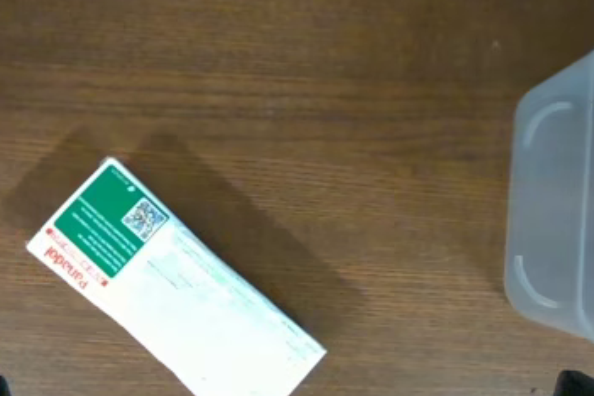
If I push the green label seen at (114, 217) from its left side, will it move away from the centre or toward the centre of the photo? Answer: toward the centre
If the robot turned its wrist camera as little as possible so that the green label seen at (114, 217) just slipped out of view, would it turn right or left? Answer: right
